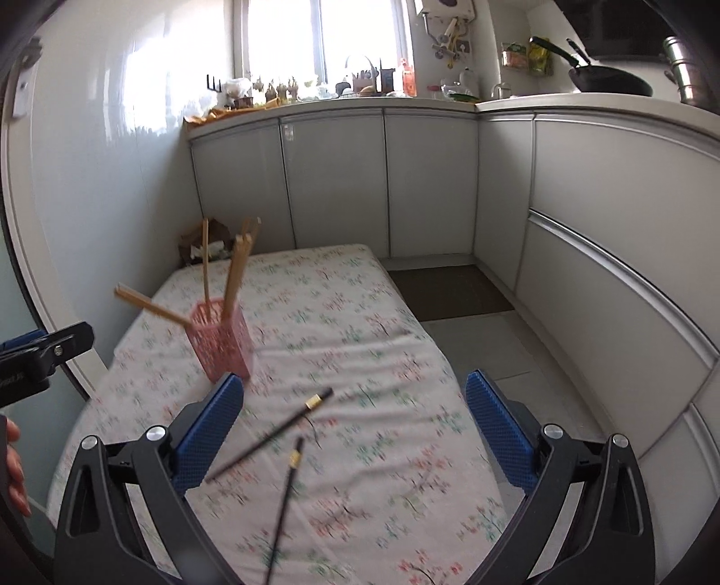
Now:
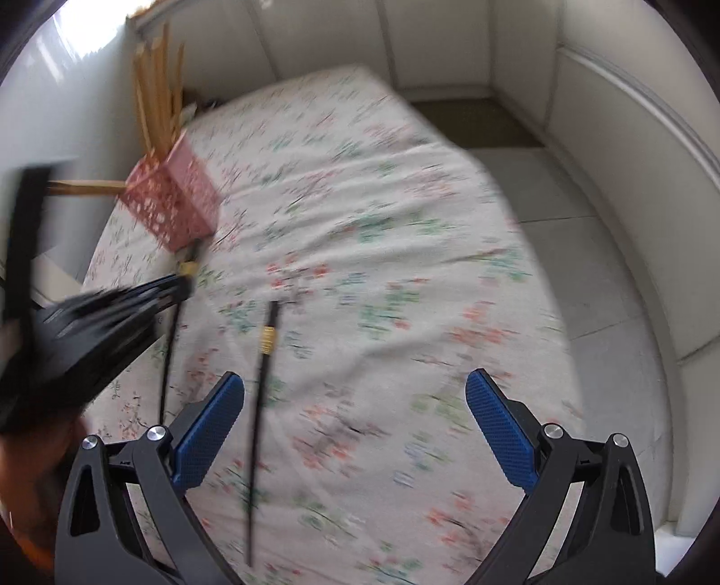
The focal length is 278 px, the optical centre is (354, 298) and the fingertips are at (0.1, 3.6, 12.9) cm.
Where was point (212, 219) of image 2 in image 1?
[249, 366]
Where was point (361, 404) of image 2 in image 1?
[356, 499]
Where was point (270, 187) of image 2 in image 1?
[295, 355]
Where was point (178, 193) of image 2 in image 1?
[233, 346]
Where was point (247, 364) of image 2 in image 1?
[278, 473]
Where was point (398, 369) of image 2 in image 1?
[380, 481]
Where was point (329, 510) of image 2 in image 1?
[331, 561]
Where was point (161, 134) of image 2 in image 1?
[231, 300]
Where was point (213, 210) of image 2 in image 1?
[249, 359]
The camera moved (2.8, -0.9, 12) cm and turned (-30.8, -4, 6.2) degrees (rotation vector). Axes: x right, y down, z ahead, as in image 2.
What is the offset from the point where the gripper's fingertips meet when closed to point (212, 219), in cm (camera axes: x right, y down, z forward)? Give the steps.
Same point in image 1: (249, 366)
Lens distortion: too large to triangulate
Depth by eye ≈ 25.4 cm
Right of the camera ≈ -14.9 cm
Down from the camera ≈ -8.2 cm
Offset = (right, down, depth) − fingertips = (-14.9, -8.2, 25.4) − (0.1, 3.6, 12.9) = (-15.0, -11.8, 12.5) cm
Between the fingers? no
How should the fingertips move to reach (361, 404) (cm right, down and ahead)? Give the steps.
Same point in image 1: (356, 499)
Lens distortion: too large to triangulate
Depth by eye ≈ 15.2 cm
Right of the camera ≈ 0.4 cm
Down from the camera ≈ 6.1 cm
Offset = (right, down, depth) − fingertips = (0.4, 6.1, 15.2) − (0.1, 3.6, 12.9) = (0.3, 2.5, 2.3) cm
Between the fingers? no
